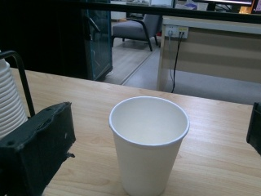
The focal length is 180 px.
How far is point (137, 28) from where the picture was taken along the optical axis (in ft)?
10.26

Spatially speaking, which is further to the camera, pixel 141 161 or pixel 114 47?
pixel 114 47

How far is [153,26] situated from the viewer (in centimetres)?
332.7

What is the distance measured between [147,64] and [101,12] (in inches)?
42.23

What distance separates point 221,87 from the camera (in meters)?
2.02

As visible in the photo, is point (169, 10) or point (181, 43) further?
point (181, 43)

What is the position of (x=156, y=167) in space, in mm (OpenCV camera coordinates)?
(22, 59, 151)

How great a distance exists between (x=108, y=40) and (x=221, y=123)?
186.7 cm

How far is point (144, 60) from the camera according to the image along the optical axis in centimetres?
275.4

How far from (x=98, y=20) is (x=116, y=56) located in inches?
49.52

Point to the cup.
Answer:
[148, 141]

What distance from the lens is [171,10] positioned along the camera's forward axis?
91.4cm

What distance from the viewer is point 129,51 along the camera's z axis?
10.360 ft

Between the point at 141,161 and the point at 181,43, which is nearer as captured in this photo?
the point at 141,161

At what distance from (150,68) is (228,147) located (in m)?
2.25

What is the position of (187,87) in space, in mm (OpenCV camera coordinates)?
(651, -117, 1986)

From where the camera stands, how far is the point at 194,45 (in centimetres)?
132.5

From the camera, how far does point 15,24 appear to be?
1250 mm
